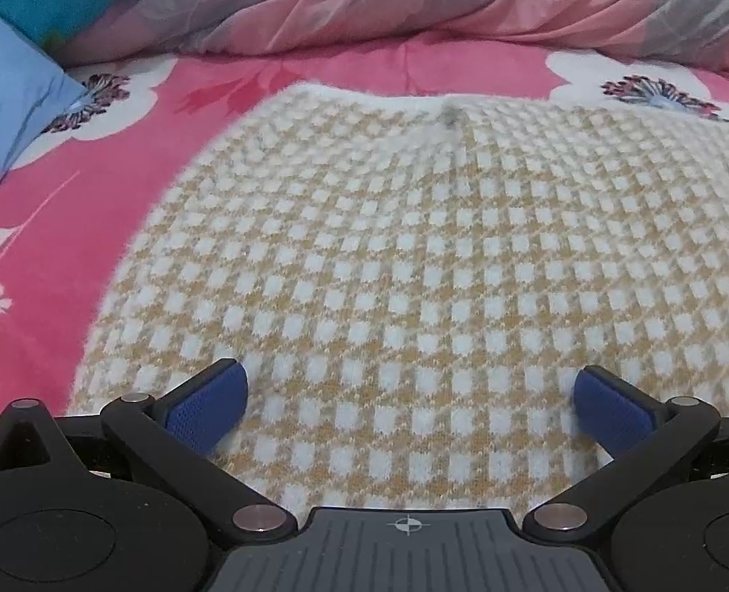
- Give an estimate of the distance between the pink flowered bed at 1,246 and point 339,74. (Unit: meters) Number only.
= 0.335
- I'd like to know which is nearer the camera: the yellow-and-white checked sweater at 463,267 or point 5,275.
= yellow-and-white checked sweater at 463,267
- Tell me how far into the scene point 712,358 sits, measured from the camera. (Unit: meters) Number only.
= 0.141
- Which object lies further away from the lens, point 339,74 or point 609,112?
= point 339,74
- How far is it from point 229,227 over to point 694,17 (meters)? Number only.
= 0.560
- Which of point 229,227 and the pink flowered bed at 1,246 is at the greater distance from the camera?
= pink flowered bed at 1,246
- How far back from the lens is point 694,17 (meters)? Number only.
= 0.429
